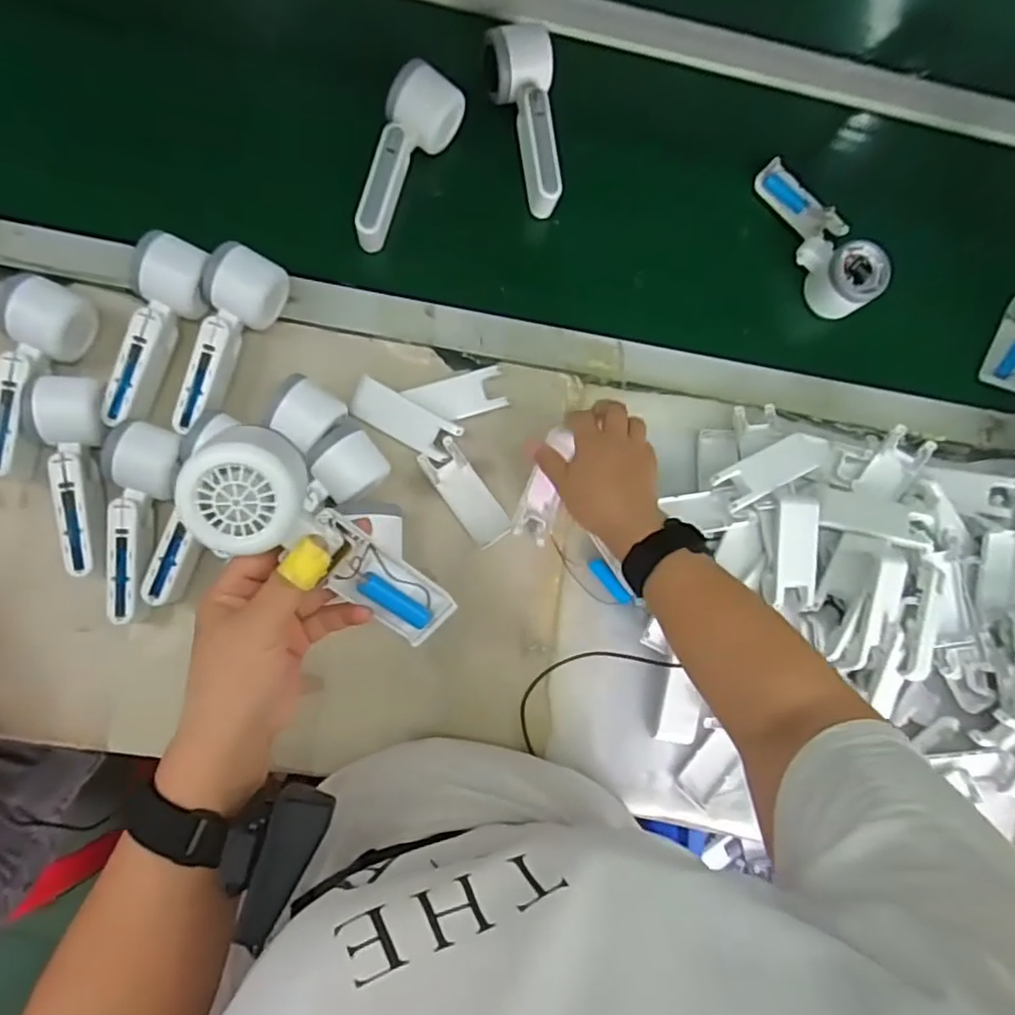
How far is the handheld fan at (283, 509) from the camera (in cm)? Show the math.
Edge pixels: (203, 443), (415, 645)
True size ≈ 16.5 cm
Apparent size = sqrt((415 - 203)^2 + (645 - 443)^2) = 293 px
Focal length ≈ 640 px
Depth = focal length * true size / apparent size = 640 * 16.5 / 293 = 36.0 cm
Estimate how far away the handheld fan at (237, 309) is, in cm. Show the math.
Edge pixels: (232, 241), (183, 434)
True size ≈ 17.4 cm
Apparent size = sqrt((232 - 183)^2 + (434 - 241)^2) = 199 px
Depth = focal length * true size / apparent size = 640 * 17.4 / 199 = 56.0 cm
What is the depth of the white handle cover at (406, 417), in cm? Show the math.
Edge pixels: (360, 379), (462, 434)
True size ≈ 10.7 cm
Apparent size = sqrt((462 - 360)^2 + (434 - 379)^2) = 116 px
Depth = focal length * true size / apparent size = 640 * 10.7 / 116 = 59.0 cm
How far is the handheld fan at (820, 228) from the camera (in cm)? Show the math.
Edge pixels: (754, 178), (884, 291)
True size ≈ 17.2 cm
Apparent size = sqrt((884 - 754)^2 + (291 - 178)^2) = 172 px
Depth = focal length * true size / apparent size = 640 * 17.2 / 172 = 64.0 cm
